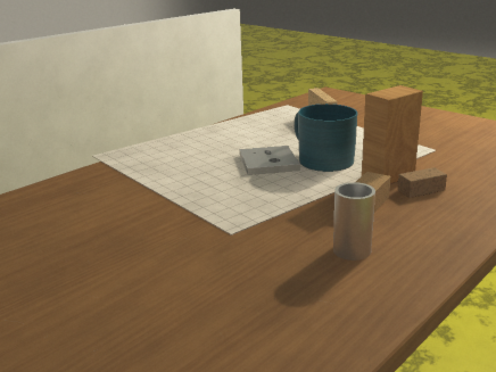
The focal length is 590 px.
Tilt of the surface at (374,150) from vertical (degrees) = 0 deg
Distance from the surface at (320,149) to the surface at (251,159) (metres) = 0.113 meters
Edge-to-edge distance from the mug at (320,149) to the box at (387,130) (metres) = 0.041 meters
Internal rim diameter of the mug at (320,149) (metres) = 0.090 meters
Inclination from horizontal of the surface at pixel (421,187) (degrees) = 90 deg
